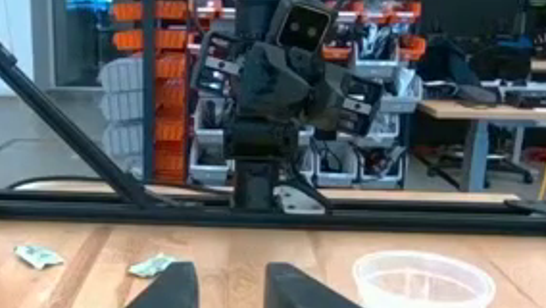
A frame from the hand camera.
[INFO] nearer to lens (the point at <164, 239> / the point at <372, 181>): the point at <164, 239>
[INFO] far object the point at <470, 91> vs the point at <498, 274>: the point at <470, 91>
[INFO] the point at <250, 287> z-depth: 60 cm
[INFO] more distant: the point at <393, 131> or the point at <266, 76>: the point at <393, 131>
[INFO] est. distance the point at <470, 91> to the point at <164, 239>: 205 cm
